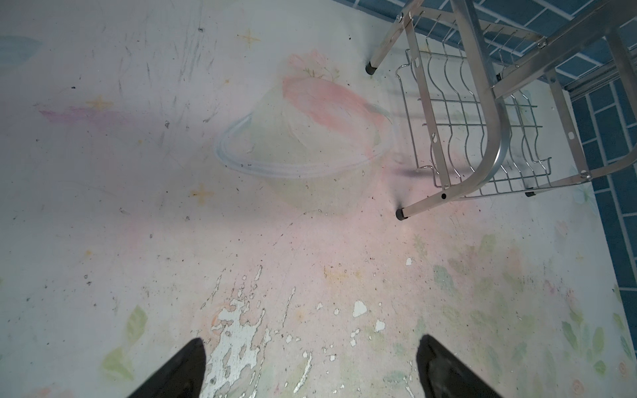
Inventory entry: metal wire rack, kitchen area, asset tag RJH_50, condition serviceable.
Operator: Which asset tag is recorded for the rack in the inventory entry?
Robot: The recorded asset tag is RJH_50.
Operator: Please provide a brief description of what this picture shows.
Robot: The picture shows a worn, pale surface with a faded floral pattern, a translucent object with a curved pale rim, a metal wire rack at the upper right beside blue tiles, and two dark gripper fingers at the bottom edge.
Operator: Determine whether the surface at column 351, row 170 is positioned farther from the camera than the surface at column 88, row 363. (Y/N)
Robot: Y.
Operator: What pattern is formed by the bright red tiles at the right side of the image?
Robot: The tiles are blue, not red.
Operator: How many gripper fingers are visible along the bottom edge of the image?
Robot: Two gripper fingers.
